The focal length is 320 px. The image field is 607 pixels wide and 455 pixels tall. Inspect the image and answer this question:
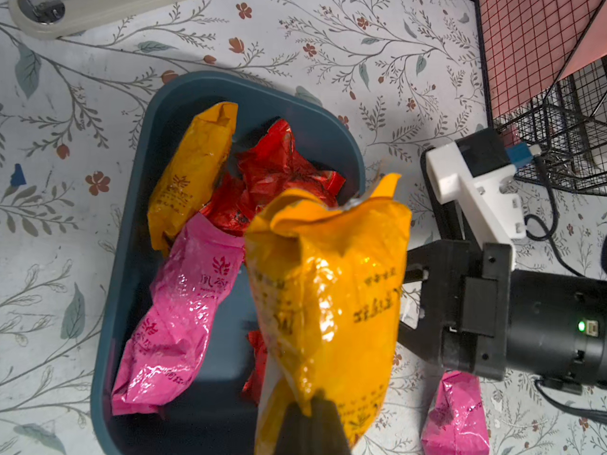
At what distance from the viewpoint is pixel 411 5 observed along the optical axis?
431mm

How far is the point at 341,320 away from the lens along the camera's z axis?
7.6 centimetres

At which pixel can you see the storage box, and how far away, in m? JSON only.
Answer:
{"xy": [120, 268], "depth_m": 0.177}

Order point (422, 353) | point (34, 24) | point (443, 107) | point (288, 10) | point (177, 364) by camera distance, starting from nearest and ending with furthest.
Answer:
point (422, 353) < point (177, 364) < point (34, 24) < point (288, 10) < point (443, 107)

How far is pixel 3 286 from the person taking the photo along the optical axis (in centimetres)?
21.0

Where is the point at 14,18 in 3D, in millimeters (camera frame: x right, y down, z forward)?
(-215, -145, 243)

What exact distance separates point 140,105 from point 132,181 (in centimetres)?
10.8

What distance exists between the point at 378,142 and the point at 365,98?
0.167 ft

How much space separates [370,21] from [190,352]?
39.6 centimetres

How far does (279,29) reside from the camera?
33.9 cm

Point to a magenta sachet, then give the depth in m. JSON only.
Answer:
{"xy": [182, 318], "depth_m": 0.203}

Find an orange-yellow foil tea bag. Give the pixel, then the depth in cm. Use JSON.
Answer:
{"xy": [324, 297], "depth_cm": 7.4}

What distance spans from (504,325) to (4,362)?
29.7cm

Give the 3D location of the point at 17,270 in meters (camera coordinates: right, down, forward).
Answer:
(-0.193, 0.027, 0.215)

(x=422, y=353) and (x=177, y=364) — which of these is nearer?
(x=422, y=353)

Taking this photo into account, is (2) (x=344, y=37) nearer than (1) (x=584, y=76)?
Yes

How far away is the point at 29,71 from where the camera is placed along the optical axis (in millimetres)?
242

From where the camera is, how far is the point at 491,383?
35.7 centimetres

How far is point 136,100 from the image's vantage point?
10.57 inches

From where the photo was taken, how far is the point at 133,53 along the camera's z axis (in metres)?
0.28
